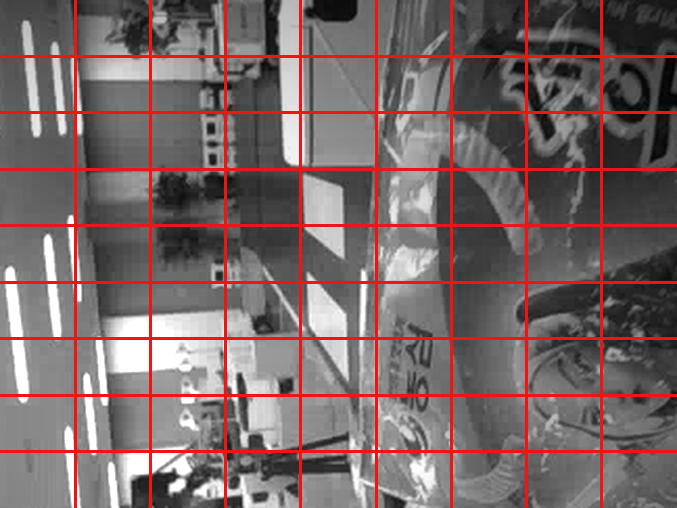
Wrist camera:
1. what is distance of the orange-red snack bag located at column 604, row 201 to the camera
~0.199 m.
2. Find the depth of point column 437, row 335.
~0.229 m.
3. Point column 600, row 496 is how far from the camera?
~0.210 m.
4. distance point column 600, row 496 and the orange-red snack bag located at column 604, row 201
~0.079 m.
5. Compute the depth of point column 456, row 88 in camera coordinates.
~0.219 m.
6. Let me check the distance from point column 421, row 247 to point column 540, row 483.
~0.073 m.
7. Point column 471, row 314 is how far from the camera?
~0.221 m.
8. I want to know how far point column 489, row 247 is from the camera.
~0.215 m.
